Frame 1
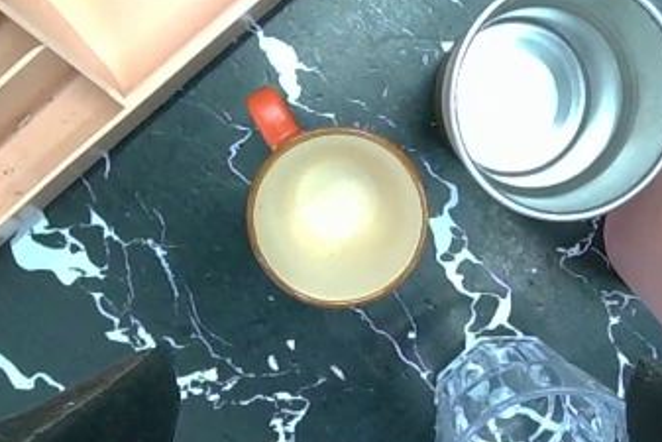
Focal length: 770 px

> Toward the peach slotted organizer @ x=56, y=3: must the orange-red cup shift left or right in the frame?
left
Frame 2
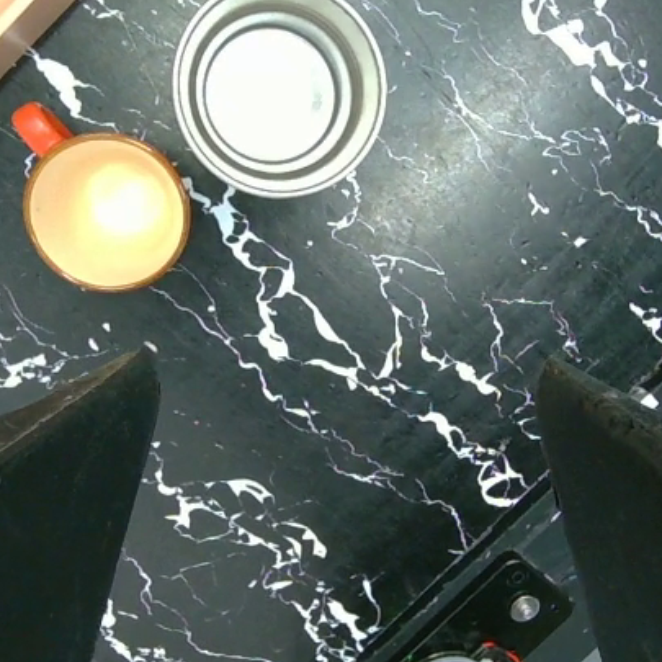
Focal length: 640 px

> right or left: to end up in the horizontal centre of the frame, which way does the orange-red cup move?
right
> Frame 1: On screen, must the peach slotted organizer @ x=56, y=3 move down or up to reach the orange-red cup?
down
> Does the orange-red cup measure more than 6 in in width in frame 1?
no
